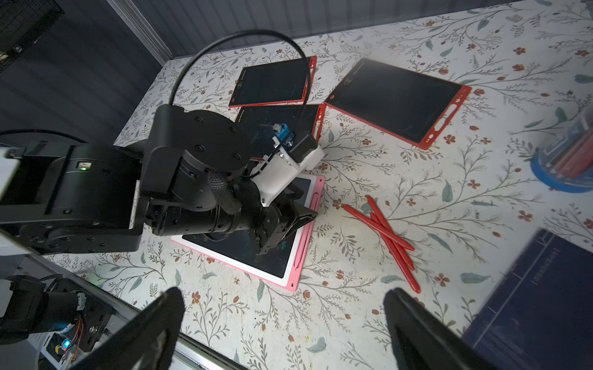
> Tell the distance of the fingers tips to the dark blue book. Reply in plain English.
Distance from the fingertips to the dark blue book: 298 mm.
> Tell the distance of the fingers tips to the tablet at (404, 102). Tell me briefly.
Distance from the fingertips to the tablet at (404, 102): 419 mm.
